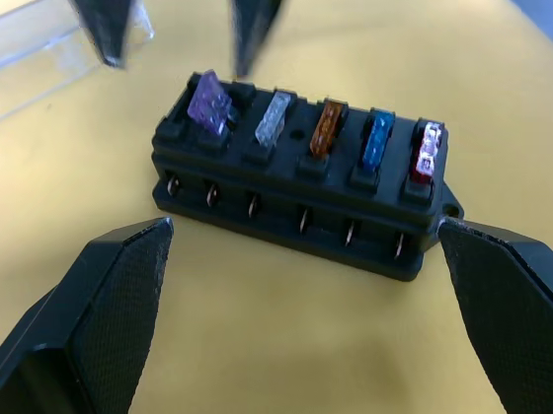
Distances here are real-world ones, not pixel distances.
The spot at pixel (380, 132) to the spot at pixel (355, 158), how far? Answer in a sentence. -> Measured point to point, the spot at pixel (380, 132) and the spot at pixel (355, 158) are 0.4 inches apart.
Can you tell how much farther the camera is from the spot at pixel (248, 175) than from the spot at pixel (485, 272)? Answer in a sentence. -> Subtracting the depth of the spot at pixel (485, 272) from that of the spot at pixel (248, 175) gives 1.7 inches.
Are the camera and the spot at pixel (351, 203) less than 7 inches apart? Answer yes or no. -> Yes
